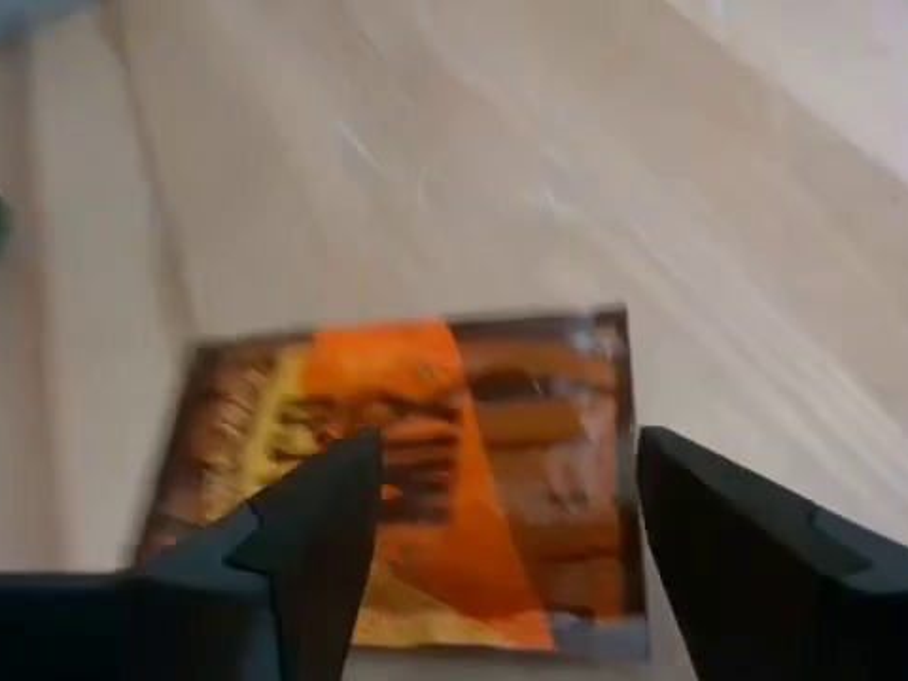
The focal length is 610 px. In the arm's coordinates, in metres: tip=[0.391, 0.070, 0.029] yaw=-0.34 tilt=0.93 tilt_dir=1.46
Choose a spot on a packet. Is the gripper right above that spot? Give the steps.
Packet: pixel (409, 471)
Where the gripper would land: (527, 472)
Gap right in the image ≈ -0.025 m
Gap up in the image ≈ 0.003 m
Image right, in the arm's axes = (cos(yaw), sin(yaw)) = (cos(-0.34), sin(-0.34)) = (0.943, -0.333)
Image up, in the arm's axes = (-sin(yaw), cos(yaw)) = (0.333, 0.943)
Move = gap right × image right + gap up × image up = -0.025 × (0.943, -0.333) + 0.003 × (0.333, 0.943) = (-0.023, 0.011) m
Goal = tip + move = (0.391, 0.070) + (-0.023, 0.011) = (0.368, 0.081) m
Distance to move = √((-0.023)² + 0.011²) = 0.025 m
Lined up (within 0.02 m)? 0.025 ≥ 0.02, so no
